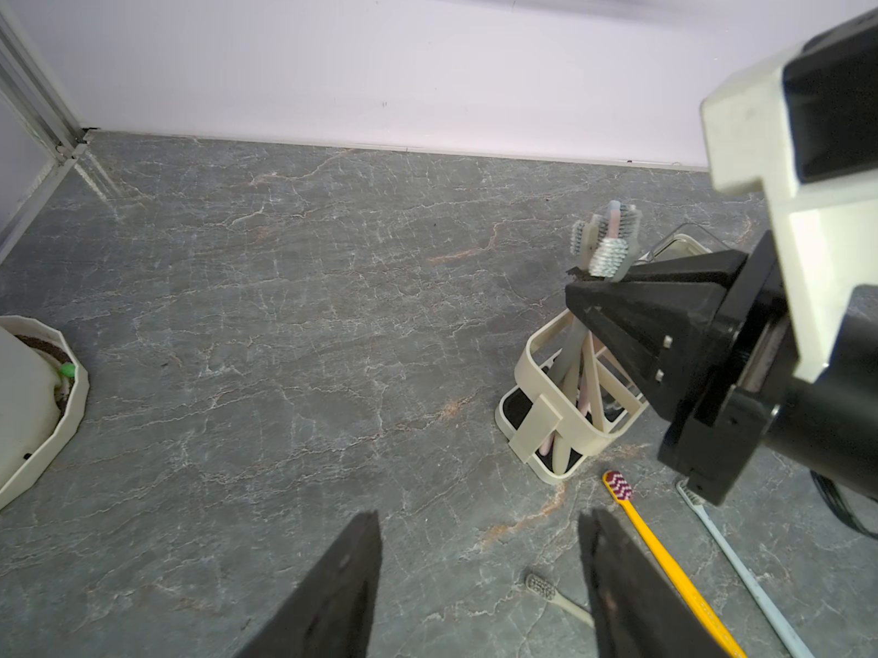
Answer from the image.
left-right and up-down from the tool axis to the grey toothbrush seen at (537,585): 5 centimeters to the right; 19 centimeters down
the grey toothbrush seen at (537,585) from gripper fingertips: 22 centimeters
